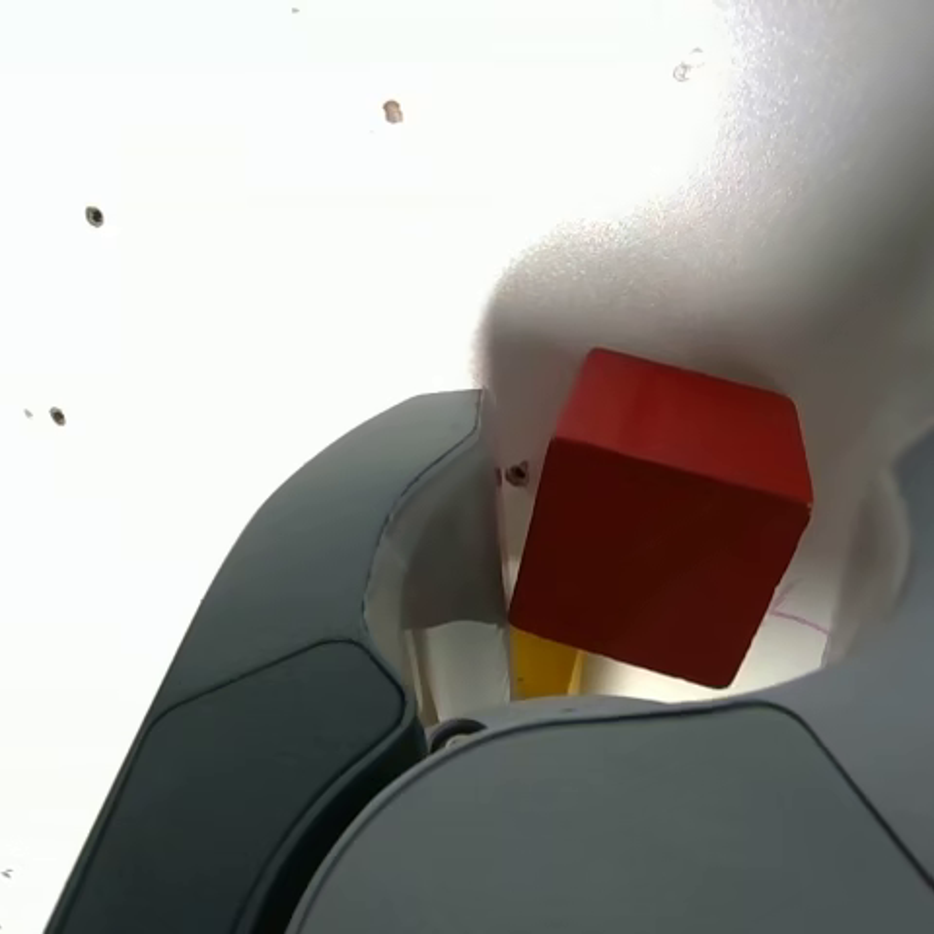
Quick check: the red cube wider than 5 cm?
Nope.

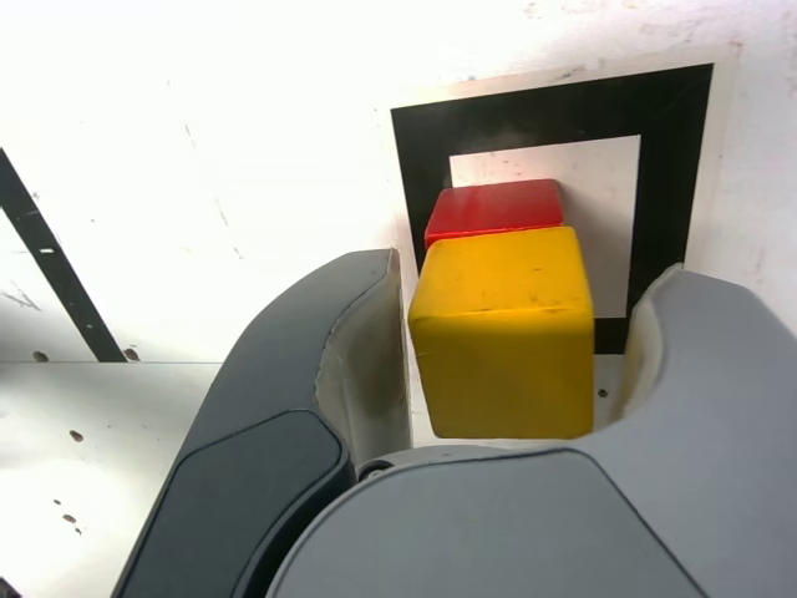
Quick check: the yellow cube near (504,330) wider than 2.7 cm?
Yep.

